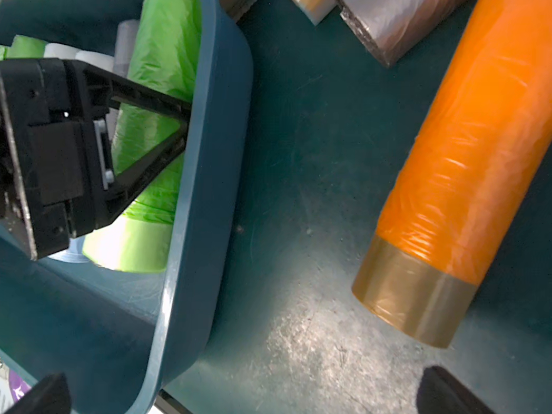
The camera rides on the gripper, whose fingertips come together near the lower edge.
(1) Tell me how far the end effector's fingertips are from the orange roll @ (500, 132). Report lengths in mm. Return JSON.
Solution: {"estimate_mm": 126}
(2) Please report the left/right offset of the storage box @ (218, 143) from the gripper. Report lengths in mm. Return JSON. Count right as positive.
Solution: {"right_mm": -10}
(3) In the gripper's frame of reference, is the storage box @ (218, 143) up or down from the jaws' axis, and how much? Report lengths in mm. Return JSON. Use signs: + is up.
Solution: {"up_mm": 29}
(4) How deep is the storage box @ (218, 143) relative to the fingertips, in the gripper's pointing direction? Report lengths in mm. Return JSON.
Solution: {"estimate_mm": 117}
